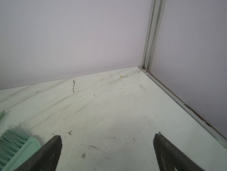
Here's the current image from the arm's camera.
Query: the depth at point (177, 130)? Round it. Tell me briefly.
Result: The camera is separated from point (177, 130) by 22 centimeters.
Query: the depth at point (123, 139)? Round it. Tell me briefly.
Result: The camera is separated from point (123, 139) by 20 centimeters.
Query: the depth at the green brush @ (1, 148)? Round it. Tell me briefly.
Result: The camera is separated from the green brush @ (1, 148) by 18 centimeters.
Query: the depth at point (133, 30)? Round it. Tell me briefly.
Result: The camera is separated from point (133, 30) by 39 centimeters.
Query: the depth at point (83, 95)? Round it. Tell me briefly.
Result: The camera is separated from point (83, 95) by 30 centimeters.
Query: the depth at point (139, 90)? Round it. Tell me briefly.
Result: The camera is separated from point (139, 90) by 32 centimeters.
